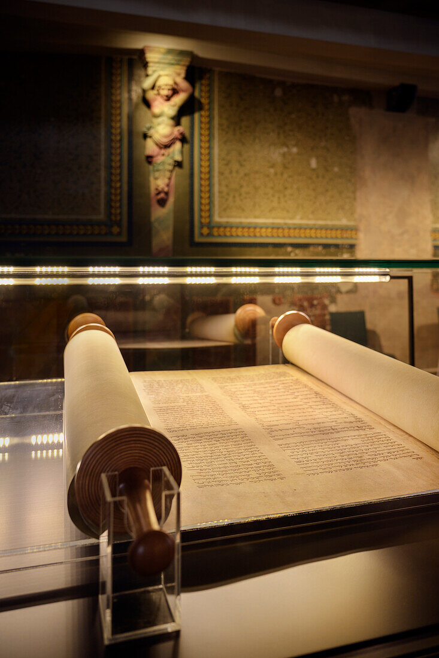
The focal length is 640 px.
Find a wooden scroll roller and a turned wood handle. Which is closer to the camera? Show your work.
Wooden scroll roller: at (111, 443), depth ≈ 93.4 cm
Turned wood handle: at (144, 526), depth ≈ 84.6 cm
Comparison: 84.6 < 93.4
Closer: turned wood handle
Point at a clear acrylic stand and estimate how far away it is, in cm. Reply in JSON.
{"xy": [129, 587], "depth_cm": 99.2}
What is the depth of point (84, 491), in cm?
95.5
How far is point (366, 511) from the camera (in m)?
1.192
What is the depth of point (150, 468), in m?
0.962
